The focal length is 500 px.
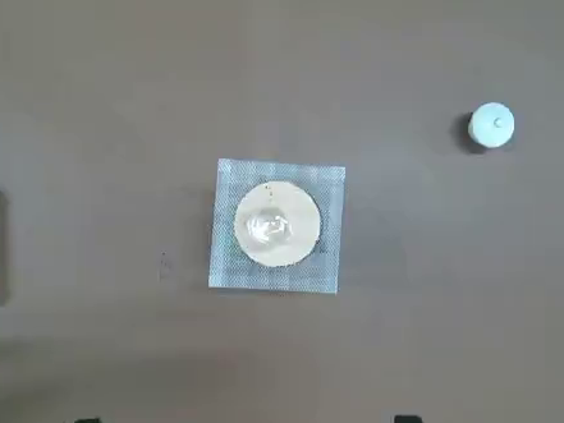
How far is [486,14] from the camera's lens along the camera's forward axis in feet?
2.049

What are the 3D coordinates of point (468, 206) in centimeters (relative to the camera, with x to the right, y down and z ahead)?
(23.0, -0.6, 61.3)

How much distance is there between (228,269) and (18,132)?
0.338 m

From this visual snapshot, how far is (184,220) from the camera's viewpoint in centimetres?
60.9

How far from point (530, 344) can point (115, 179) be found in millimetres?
553

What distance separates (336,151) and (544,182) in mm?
260

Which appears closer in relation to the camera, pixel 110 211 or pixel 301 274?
pixel 301 274

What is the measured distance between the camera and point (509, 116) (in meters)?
0.581

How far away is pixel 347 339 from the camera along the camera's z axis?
23.78 inches

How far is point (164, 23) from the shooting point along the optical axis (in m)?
0.622

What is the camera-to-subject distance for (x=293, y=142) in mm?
615

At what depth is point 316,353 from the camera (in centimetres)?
60.3

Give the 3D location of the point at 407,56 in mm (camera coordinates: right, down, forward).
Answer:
(154, -189, 622)

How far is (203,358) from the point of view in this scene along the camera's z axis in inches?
23.66

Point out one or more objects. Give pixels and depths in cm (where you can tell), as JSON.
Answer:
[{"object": "mesh-topped stand", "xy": [279, 225]}, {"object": "white-capped bottle", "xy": [491, 125], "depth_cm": 58.2}]

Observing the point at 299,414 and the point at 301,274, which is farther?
the point at 299,414

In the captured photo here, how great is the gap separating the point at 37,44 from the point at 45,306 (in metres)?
0.323
